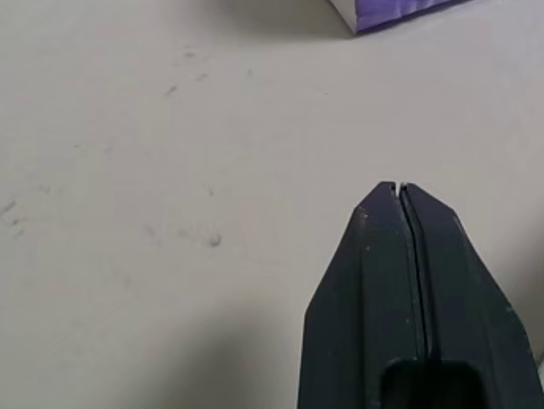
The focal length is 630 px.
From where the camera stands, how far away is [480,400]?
75 millimetres

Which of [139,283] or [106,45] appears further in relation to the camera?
[106,45]

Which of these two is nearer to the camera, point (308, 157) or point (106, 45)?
point (308, 157)

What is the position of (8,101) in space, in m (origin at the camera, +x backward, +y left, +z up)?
(-0.234, 0.095, 0.038)

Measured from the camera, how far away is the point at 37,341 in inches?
6.78

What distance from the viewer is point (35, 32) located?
0.26 meters

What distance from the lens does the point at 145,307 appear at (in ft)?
0.57

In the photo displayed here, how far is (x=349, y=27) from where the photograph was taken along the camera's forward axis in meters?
0.24

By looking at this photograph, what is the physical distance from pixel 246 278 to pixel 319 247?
22 mm

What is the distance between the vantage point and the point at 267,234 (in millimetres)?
184

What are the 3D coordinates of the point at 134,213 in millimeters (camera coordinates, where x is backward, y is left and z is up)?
(-195, 41, -3)

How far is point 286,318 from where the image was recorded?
16.7 centimetres

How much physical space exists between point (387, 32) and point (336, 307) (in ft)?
0.55

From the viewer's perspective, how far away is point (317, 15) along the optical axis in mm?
247

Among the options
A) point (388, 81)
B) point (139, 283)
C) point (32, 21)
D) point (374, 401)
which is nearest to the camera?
point (374, 401)

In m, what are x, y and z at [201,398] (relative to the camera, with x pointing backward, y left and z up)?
(-0.156, 0.017, -0.047)

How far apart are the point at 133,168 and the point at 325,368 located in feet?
0.46

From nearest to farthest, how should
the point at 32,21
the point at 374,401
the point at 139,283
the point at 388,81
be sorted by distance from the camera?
the point at 374,401 < the point at 139,283 < the point at 388,81 < the point at 32,21

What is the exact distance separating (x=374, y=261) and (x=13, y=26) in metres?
0.22

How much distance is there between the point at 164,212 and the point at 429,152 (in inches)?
3.35

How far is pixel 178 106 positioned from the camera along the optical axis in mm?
222

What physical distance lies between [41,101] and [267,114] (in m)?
0.08

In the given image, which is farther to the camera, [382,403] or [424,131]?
[424,131]
